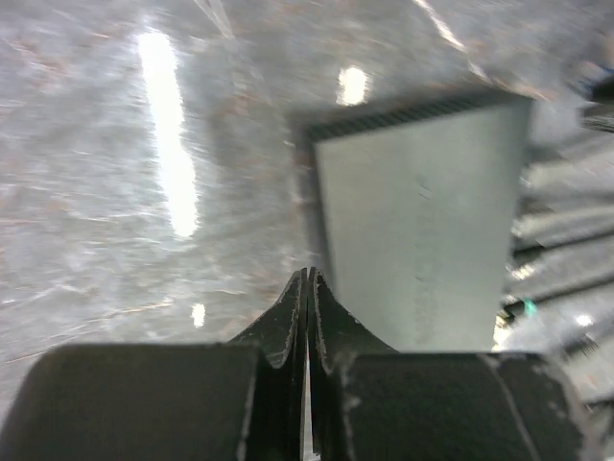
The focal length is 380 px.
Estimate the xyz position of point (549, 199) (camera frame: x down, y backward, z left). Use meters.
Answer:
(-0.020, -0.224, -0.142)

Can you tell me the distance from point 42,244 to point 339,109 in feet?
0.495

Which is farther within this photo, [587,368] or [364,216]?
[587,368]

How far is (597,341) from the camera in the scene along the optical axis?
1.025ft

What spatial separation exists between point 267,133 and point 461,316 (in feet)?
0.503

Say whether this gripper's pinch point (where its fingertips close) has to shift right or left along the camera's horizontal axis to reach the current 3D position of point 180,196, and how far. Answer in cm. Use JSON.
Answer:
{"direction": "left", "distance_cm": 6.0}

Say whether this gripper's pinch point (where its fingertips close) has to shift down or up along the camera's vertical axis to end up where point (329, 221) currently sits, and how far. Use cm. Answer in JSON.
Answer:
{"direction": "up", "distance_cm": 2.3}

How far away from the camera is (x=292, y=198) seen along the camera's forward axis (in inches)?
7.42

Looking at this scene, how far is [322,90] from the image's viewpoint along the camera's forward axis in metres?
0.166

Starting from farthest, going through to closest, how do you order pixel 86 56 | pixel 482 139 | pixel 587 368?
pixel 587 368, pixel 482 139, pixel 86 56

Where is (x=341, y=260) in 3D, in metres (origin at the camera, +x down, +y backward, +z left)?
(0.014, -0.185, -0.014)

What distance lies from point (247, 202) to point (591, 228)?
0.223 m

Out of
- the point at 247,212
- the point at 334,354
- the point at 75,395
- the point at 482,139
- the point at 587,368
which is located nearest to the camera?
the point at 75,395

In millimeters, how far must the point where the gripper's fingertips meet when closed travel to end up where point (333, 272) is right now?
43

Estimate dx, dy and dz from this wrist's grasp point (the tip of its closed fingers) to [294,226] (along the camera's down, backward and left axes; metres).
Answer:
(-0.022, -0.047, 0.008)

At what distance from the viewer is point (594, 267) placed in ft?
0.866

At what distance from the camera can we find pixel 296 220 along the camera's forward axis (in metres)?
0.195

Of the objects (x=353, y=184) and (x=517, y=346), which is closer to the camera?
(x=353, y=184)

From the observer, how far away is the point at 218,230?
0.189 metres

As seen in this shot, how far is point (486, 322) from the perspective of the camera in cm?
23.0

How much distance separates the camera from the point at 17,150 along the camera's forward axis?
0.498 ft

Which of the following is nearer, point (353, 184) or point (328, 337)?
point (328, 337)

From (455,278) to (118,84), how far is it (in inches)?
7.28

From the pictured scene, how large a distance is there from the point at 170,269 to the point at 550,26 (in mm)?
218

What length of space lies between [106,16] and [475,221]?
18.1 cm

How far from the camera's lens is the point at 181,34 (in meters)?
0.144

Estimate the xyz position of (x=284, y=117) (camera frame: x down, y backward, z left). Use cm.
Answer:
(-5.1, -16.8, 1.3)
